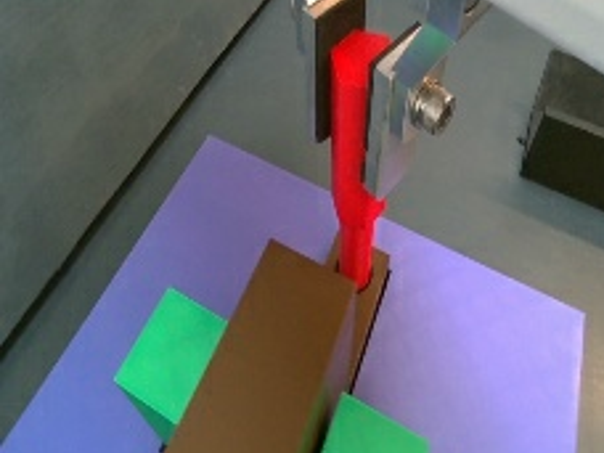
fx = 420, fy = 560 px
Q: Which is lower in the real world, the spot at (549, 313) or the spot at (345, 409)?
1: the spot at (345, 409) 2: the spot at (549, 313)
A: 2
